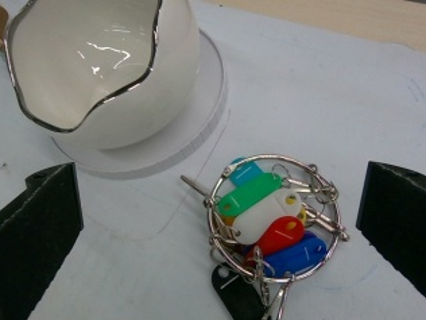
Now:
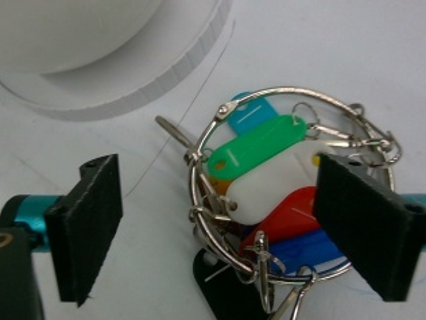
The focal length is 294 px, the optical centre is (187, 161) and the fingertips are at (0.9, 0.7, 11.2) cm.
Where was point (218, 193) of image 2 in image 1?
[227, 225]
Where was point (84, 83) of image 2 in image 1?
[129, 153]
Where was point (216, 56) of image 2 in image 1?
[218, 134]
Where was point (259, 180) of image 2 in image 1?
[253, 215]
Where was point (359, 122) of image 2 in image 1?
[315, 175]
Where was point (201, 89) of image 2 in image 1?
[210, 156]
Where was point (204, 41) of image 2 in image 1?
[210, 124]
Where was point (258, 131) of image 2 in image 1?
[250, 184]
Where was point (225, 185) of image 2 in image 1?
[231, 220]
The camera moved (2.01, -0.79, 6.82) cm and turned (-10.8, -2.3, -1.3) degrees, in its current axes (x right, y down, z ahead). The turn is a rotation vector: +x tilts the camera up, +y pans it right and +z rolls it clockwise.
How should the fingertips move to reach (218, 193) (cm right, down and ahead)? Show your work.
In image 1: (227, 225)
Lens distortion: small
Without the rotation = (227, 225) rotated by (10.8, 2.3, 1.3) degrees = (237, 170)
Parallax in y = 170 - 193 = -23 px
Pixels from centre = 170 - 161 = 9 px
Depth = (focal length * move down - pixels from centre * move ahead) / parallax = (294 * (-0.79) - 9 * 6.82) / (-23) = (-232.26 - 61.38) / (-23) = -293.64 / (-23) = 12.8 cm
Right of the camera = (x - centre x) * depth / focal length = (218 - 187) * 12.8 / 294 = 1.3 cm
Down from the camera = (y - centre y) * depth / focal length = (193 - 161) * 12.8 / 294 = 1.4 cm
From the fingertips = (right, down, depth) - fingertips = (1.3, 1.4, 12.8) - (0.9, 0.7, 11.2) = (0.4, 0.7, 1.6) cm
Between the fingers? maybe
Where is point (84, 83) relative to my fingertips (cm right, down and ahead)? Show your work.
In image 1: (129, 153)
Lens distortion: small
Without the rotation = (129, 153) rotated by (10.8, 2.3, 1.3) degrees = (141, 96)
Parallax in x = 141 - 84 = 57 px
Pixels from centre = 141 - 187 = -46 px
Depth = (focal length * move right - pixels from centre * move ahead) / parallax = (294 * 2.01 - (-46) * 6.82) / 57 = (590.94 - (-313.72)) / 57 = 904.66 / 57 = 15.9 cm
Right of the camera = (x - centre x) * depth / focal length = (84 - 187) * 15.9 / 294 = -5.6 cm
Down from the camera = (y - centre y) * depth / focal length = (83 - 161) * 15.9 / 294 = -4.2 cm
From the fingertips = (right, down, depth) - fingertips = (-5.6, -4.2, 15.9) - (0.9, 0.7, 11.2) = (-6.5, -4.9, 4.7) cm
Between the fingers? no
